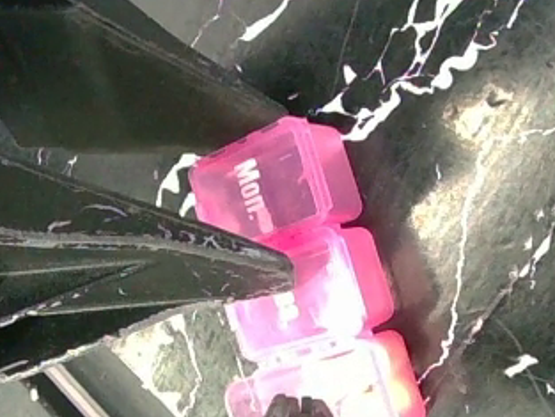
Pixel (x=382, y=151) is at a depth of 18.4 cm.
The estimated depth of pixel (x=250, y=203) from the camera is 18.0 cm.
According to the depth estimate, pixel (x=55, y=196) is 13.1 cm from the camera.
